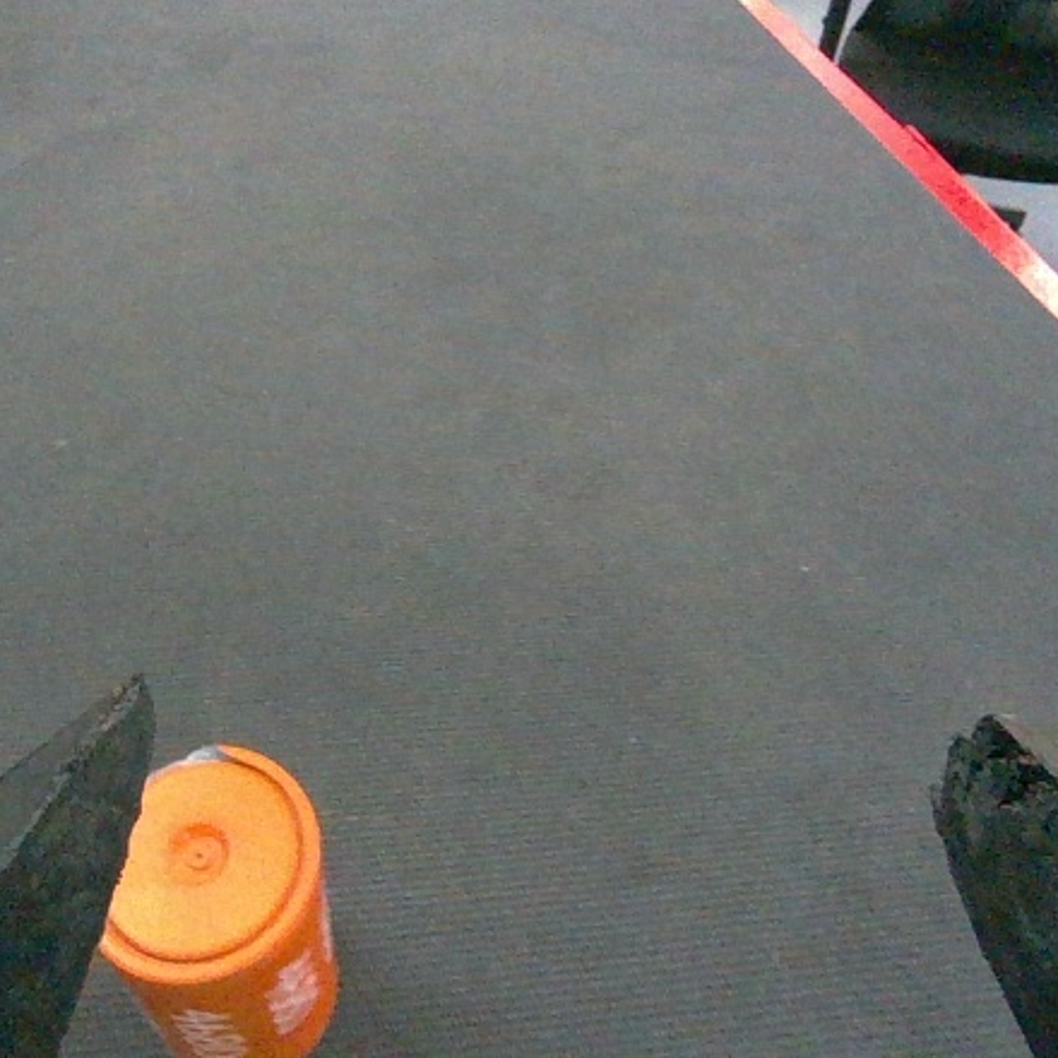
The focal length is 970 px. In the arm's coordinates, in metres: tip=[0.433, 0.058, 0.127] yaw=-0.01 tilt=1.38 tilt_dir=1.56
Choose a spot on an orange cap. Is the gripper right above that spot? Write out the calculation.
Orange cap: at (217, 938)
Where the gripper would land: below the picture
Error right in the picture: about -0.045 m
Error up in the picture: about 0.018 m
Picture right, in the arm's axes = (cos(yaw), sin(yaw)) = (cos(-0.01), sin(-0.01)) = (1.000, -0.010)
Picture up, in the arm's axes = (-sin(yaw), cos(yaw)) = (0.010, 1.000)
Move = error right * picture right + error up * picture up = -0.045 * (1.000, -0.010) + 0.018 * (0.010, 1.000) = (-0.045, 0.018) m
New position = tip + move = (0.433, 0.058) + (-0.045, 0.018) = (0.388, 0.076) m
Length of the move = sqrt((-0.045)^2 + 0.018^2) = 0.048 m
Lined up (within 0.02 m)? 0.048 >= 0.02, so no
